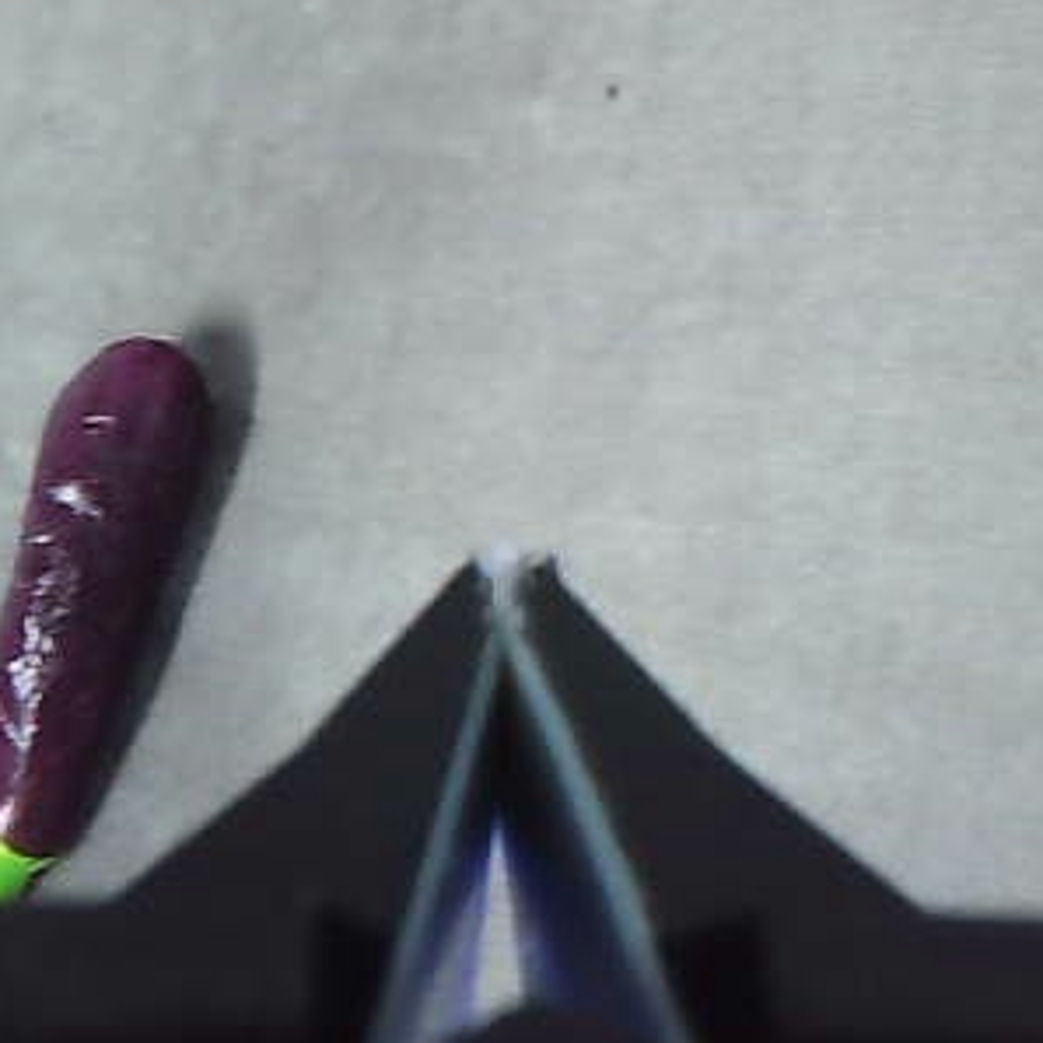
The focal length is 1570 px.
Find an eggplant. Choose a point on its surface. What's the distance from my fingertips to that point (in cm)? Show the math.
Where the fingertips would meet: pixel (516, 596), depth ≈ 13.4 cm
Eggplant: pixel (127, 421), depth ≈ 44.7 cm
Forward = object depth - fingertip depth = 44.7 - 13.4 = 31.3 cm
Right of the fingertips ≈ -11.0 cm
Down from the fingertips ≈ 1.1 cm
Straight-line distance = sqrt(forward^2 + right^2 + down^2) = sqrt(31.3^2 + (-11.0)^2 + 1.1^2) = 33.2 cm
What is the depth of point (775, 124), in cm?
41.7
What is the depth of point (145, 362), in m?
0.46
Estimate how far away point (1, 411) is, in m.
0.52
